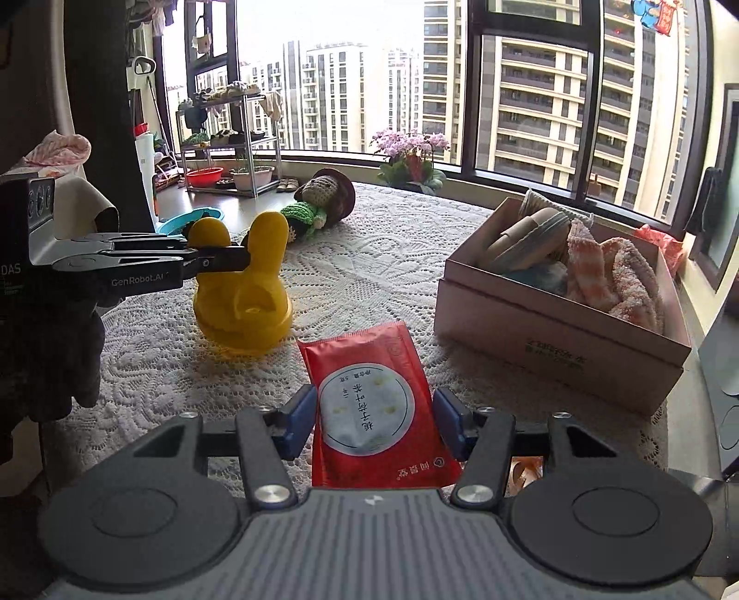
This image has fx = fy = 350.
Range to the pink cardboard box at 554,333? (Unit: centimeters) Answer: 21.3 centimeters
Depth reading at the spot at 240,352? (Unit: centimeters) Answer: 26.3 centimeters
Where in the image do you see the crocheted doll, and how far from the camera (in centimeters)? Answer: 319,203, 43.3 centimeters
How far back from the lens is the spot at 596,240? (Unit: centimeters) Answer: 31.7 centimeters
